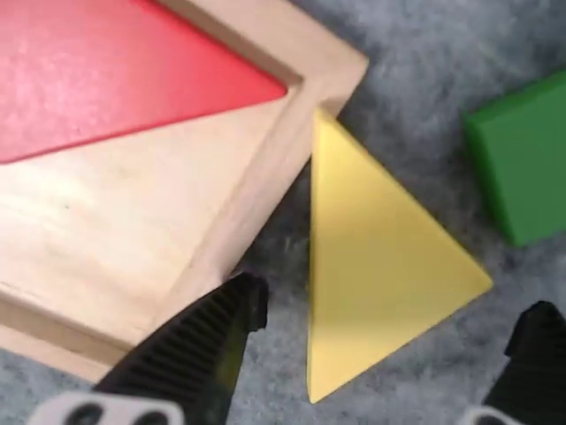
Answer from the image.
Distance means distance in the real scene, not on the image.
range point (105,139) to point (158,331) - 4.9 cm.
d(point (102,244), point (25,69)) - 5.1 cm.
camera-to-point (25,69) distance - 9.4 cm.
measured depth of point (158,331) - 9.4 cm.
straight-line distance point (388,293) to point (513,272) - 3.9 cm.
